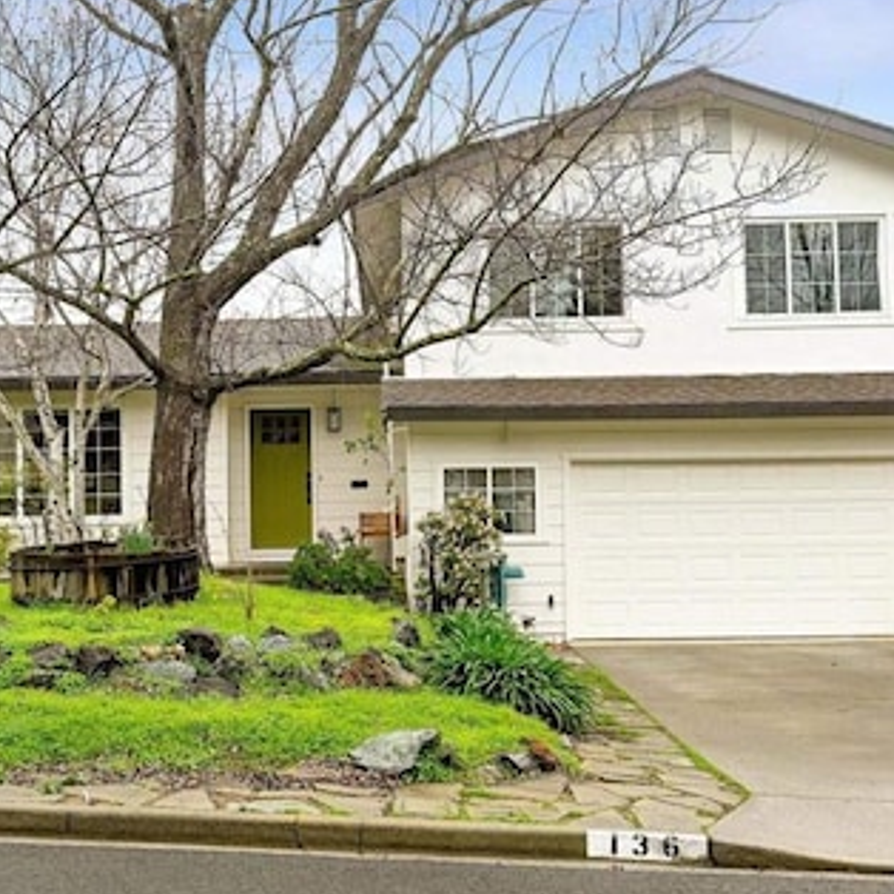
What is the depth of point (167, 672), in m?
9.082
